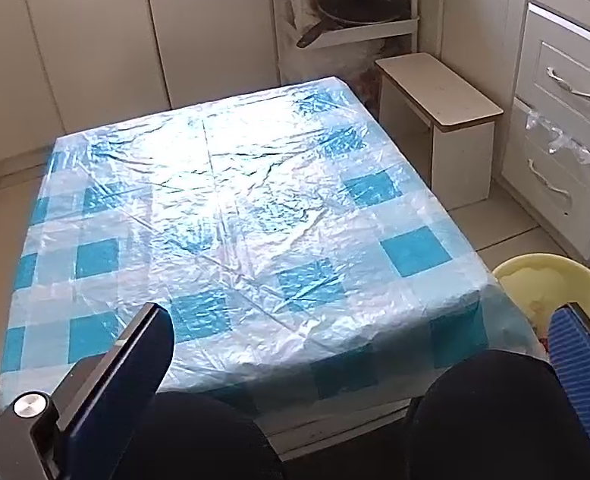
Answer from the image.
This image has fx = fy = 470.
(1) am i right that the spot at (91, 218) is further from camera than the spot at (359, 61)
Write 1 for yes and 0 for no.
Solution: 0
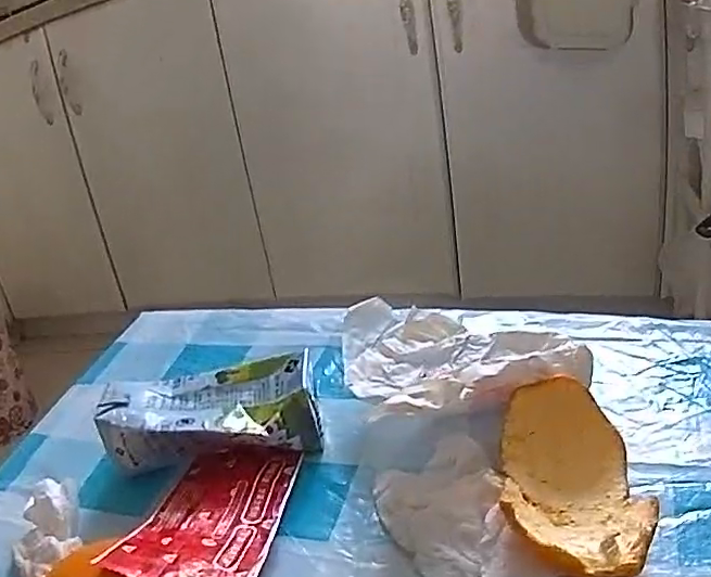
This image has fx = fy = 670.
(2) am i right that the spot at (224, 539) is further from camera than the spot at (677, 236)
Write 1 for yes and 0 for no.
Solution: 0
